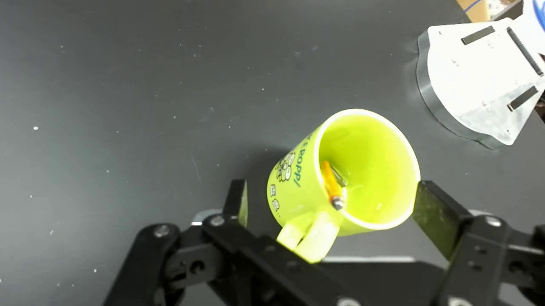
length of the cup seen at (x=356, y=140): 12 centimeters
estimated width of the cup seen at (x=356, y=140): 7 centimeters
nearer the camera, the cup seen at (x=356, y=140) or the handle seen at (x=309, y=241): the handle
